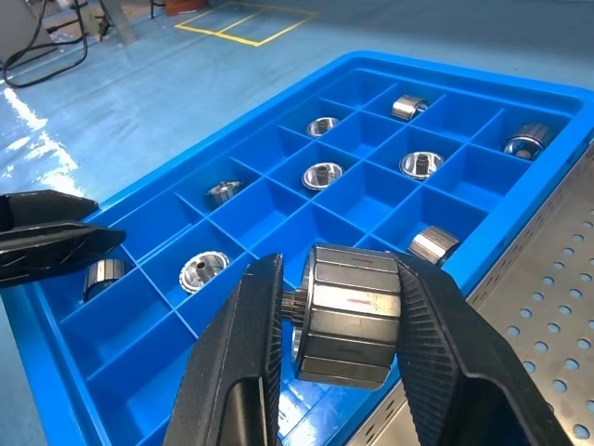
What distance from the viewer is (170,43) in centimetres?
75.3

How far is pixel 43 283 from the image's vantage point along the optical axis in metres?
0.235

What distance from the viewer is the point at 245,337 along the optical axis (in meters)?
0.066

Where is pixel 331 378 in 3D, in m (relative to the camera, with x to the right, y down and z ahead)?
(0.010, 0.039, 0.092)

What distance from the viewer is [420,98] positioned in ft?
1.121

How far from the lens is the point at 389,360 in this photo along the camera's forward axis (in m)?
0.087

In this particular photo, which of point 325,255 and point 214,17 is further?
point 214,17

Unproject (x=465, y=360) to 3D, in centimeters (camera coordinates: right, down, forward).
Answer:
(2.9, 2.3, 6.1)

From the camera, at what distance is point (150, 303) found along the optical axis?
0.260 m

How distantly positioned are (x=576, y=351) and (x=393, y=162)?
17.9 centimetres

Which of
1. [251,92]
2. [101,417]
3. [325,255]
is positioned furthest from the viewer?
[251,92]

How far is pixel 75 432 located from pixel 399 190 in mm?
238

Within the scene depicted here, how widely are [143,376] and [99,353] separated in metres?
0.044

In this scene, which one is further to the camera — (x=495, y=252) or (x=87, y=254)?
(x=87, y=254)

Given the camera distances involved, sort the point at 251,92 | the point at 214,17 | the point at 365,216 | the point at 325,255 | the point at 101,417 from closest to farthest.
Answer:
the point at 325,255 < the point at 101,417 < the point at 365,216 < the point at 251,92 < the point at 214,17

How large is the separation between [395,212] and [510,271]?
85 mm

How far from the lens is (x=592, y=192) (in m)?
0.270

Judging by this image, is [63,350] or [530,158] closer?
[63,350]

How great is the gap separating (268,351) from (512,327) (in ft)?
0.685

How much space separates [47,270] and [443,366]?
0.758ft

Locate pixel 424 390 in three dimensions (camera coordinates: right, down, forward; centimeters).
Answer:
(2.6, 3.3, 7.2)

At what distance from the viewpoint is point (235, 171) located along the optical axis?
32.1cm

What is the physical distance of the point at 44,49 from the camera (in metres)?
0.854
